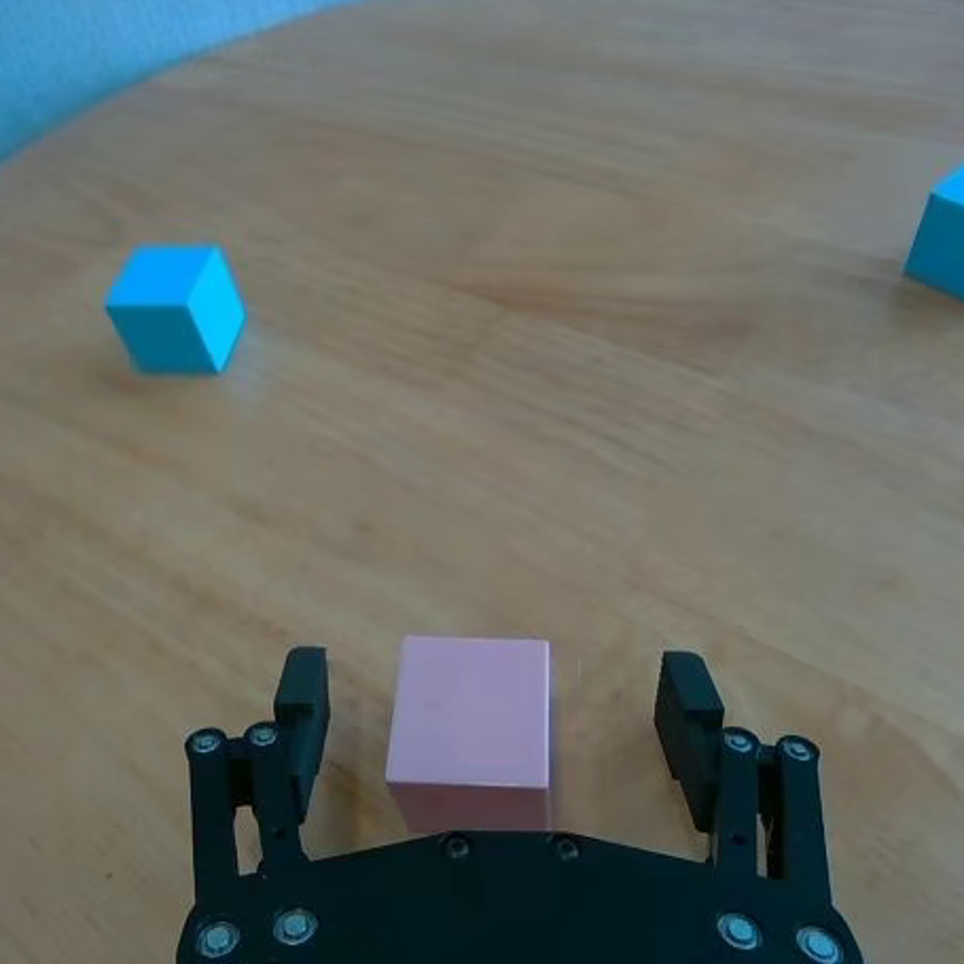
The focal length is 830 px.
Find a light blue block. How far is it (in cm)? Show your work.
Location: (176, 308)
Opposite edges: (106, 310), (244, 310)
Span in pixels = 244 - 106 = 138 px
Actual span: about 4.6 cm
Depth = focal length * actual span / span in pixels = 830 * 4.6 / 138 = 27.7 cm
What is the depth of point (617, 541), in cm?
21.5
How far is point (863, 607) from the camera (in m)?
0.194
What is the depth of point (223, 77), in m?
0.427
